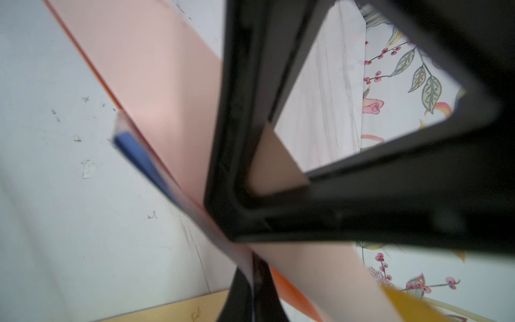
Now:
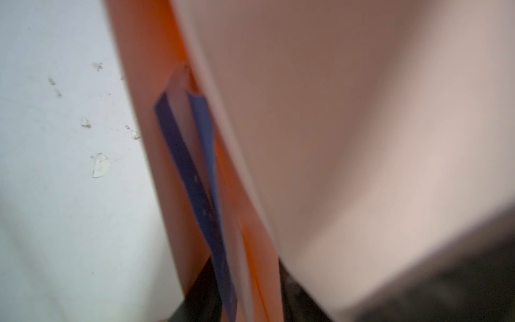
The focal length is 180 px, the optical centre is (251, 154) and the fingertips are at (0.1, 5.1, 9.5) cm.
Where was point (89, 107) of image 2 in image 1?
[80, 127]
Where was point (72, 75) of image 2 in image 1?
[67, 106]
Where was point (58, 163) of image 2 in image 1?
[57, 167]
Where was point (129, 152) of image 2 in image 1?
[111, 158]
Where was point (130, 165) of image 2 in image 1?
[112, 168]
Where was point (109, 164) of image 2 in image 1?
[95, 168]
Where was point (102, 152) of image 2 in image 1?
[89, 159]
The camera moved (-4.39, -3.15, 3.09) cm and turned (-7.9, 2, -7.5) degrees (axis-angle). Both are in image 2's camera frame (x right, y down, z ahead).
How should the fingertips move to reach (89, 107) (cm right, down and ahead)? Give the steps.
In image 1: (80, 127)
Lens distortion: small
Without the rotation = (80, 127) rotated by (7.9, -2, 7.5) degrees = (67, 75)
Shift in y = 75 - 107 = -32 px
Pixels from centre = 75 - 154 = -79 px
Depth = (focal length * move down - pixels from centre * move ahead) / shift = (180 * (-3.15) - (-79) * 3.09) / (-32) = (-567 - (-244.11)) / (-32) = -322.89 / (-32) = 10.1 cm
Right of the camera ~ -9.1 cm
Down from the camera ~ -2.4 cm
Offset = (right, down, depth) - fingertips = (-9.1, -2.4, 10.1) - (0.1, 5.1, 9.5) = (-9.2, -7.5, 0.6) cm
Between the fingers? no
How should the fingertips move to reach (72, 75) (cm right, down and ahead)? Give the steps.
In image 1: (67, 106)
Lens distortion: small
Without the rotation = (67, 106) rotated by (7.9, -2, 7.5) degrees = (52, 49)
Shift in y = 49 - 75 = -26 px
Pixels from centre = 49 - 154 = -105 px
Depth = (focal length * move down - pixels from centre * move ahead) / shift = (180 * (-3.15) - (-105) * 3.09) / (-26) = (-567 - (-324.45)) / (-26) = -242.55 / (-26) = 9.3 cm
Right of the camera ~ -9.3 cm
Down from the camera ~ -3.8 cm
Offset = (right, down, depth) - fingertips = (-9.3, -3.8, 9.3) - (0.1, 5.1, 9.5) = (-9.4, -8.9, -0.2) cm
Between the fingers? no
